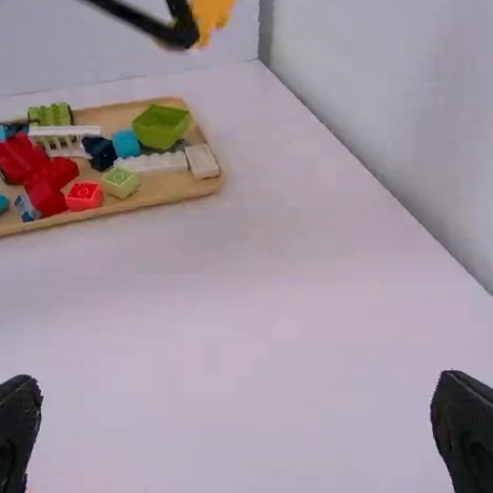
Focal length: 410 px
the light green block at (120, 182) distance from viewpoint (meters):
0.500
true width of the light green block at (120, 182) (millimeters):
45
